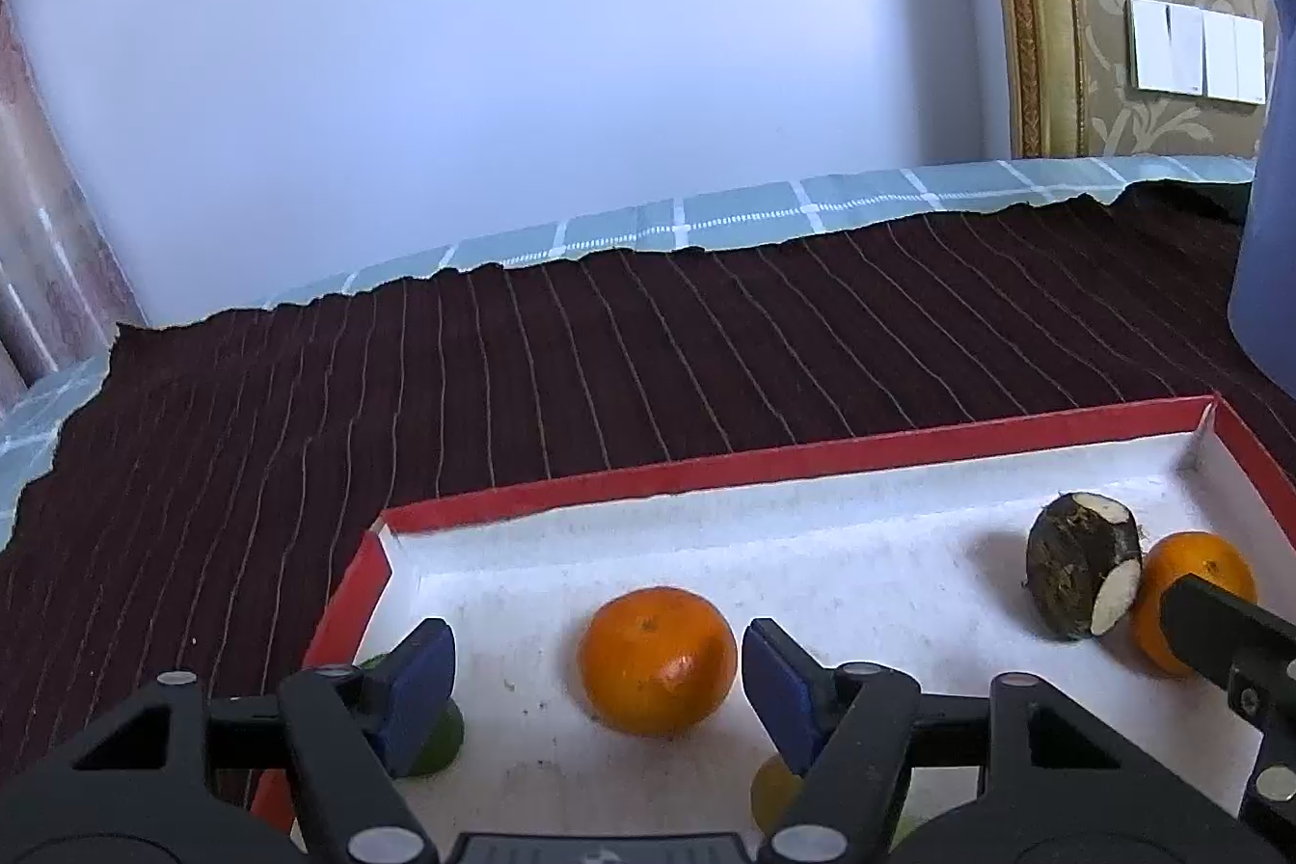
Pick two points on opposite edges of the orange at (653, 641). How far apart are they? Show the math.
Real span ≈ 4.1 cm
Endpoints: (640, 589), (676, 733)
Apparent span = √((676 - 640)² + (733 - 589)²) = 148 px
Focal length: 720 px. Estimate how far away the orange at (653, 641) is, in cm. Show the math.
Distance from the camera = focal length × real span / apparent span = 720 × 4.1 / 148 = 19.9 cm
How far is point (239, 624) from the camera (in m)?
0.270
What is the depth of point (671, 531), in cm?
24.2
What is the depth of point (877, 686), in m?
0.095
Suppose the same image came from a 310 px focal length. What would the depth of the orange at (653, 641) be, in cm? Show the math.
Distance from the camera = focal length × real span / apparent span = 310 × 4.1 / 148 = 8.6 cm
